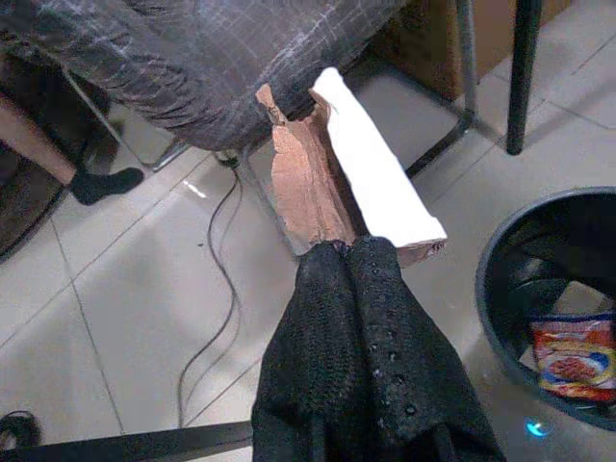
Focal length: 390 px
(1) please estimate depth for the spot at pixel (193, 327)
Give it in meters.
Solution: Depth: 0.829 m.
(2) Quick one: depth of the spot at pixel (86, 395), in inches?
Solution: Roughly 34.0 in from the viewpoint.
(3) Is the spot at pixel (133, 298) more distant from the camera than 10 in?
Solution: Yes.
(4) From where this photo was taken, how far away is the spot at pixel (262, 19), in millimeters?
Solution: Maybe 509 mm.
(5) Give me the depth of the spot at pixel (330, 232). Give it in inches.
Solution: Looks like 4.4 in.
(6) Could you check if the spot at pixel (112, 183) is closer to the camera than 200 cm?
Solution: Yes.
